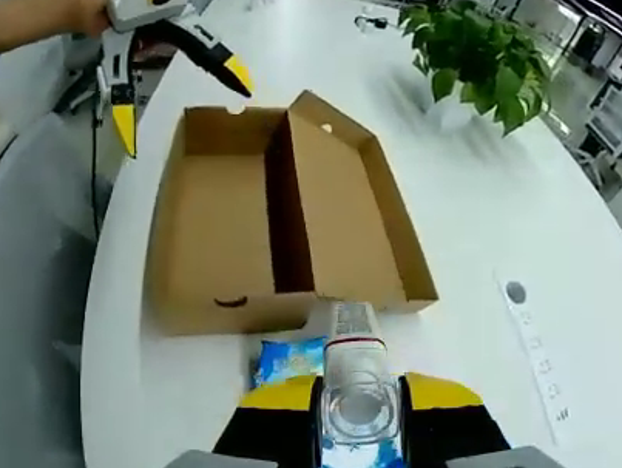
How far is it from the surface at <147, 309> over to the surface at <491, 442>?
My estimate is 0.364 m.

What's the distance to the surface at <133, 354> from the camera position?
The depth is 0.302 m.

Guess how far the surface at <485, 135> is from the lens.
Approximately 0.699 m.

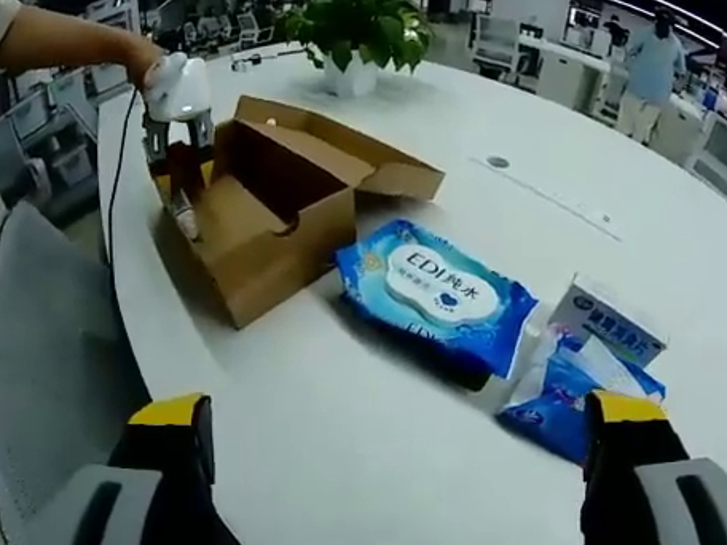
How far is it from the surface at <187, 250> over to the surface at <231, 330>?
My estimate is 0.148 m.

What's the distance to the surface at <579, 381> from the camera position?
The depth is 0.202 m.

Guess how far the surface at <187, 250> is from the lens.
Approximately 0.387 m.

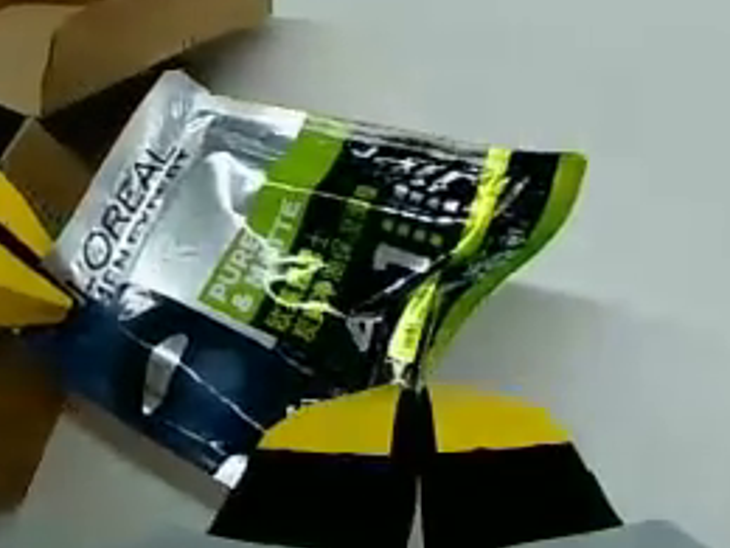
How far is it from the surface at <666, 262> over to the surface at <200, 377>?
My estimate is 0.161 m.

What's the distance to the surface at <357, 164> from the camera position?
The depth is 0.182 m.

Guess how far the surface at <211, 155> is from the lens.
Approximately 0.197 m.

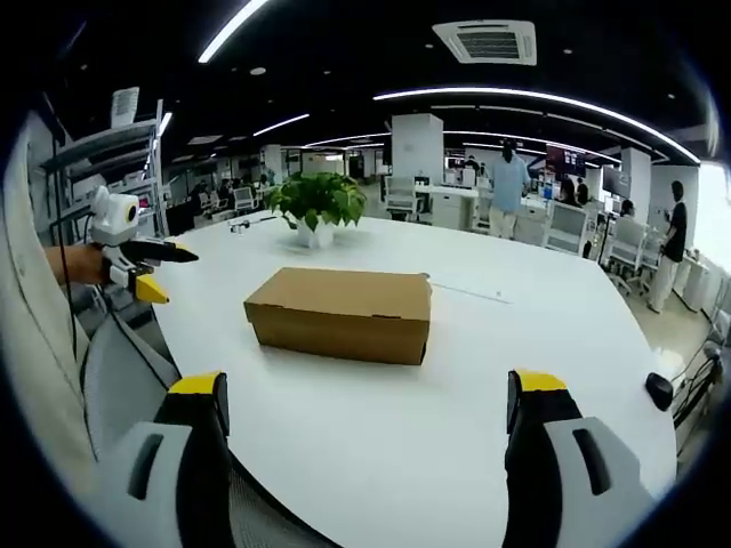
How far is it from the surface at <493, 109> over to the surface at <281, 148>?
My estimate is 5.290 m.

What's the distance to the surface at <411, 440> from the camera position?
The depth is 0.236 m.

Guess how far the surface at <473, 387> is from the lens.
Approximately 0.302 m.

